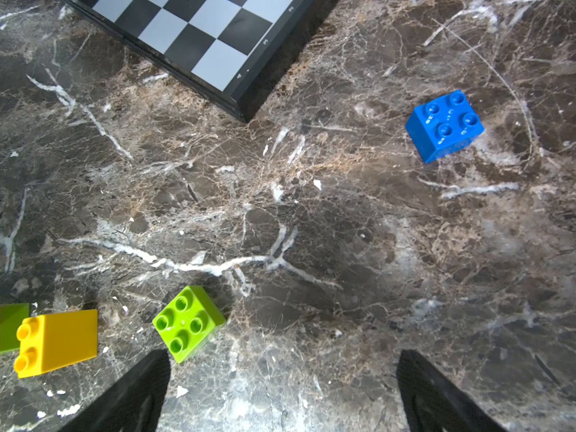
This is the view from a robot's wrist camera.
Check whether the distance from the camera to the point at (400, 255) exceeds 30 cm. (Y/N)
N
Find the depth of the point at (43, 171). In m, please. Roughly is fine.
Roughly 0.22 m.
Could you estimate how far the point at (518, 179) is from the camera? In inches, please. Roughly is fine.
I'd estimate 7 in.
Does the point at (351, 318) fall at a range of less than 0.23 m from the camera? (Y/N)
Y
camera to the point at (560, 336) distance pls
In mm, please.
Depth: 144 mm.
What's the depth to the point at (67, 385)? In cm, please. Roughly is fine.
Around 17 cm.
